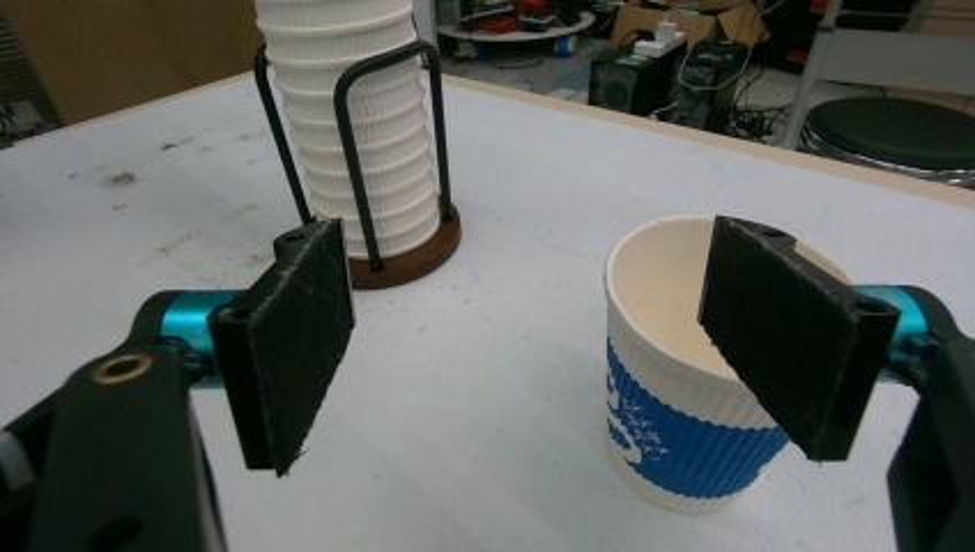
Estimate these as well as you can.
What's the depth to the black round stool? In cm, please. 88.8 cm
